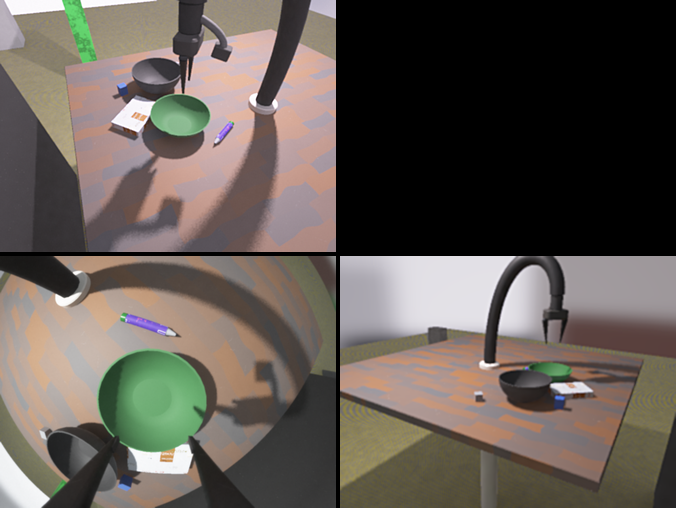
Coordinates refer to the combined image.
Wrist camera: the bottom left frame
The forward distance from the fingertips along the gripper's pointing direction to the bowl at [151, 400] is 14.5 cm.
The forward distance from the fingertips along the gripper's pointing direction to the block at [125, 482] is 11.3 cm.
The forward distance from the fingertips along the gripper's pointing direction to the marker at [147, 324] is 13.8 cm.
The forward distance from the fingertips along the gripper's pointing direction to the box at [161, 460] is 12.2 cm.
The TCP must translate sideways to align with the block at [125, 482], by 9.2 cm to the left.
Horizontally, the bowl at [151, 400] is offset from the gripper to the left.
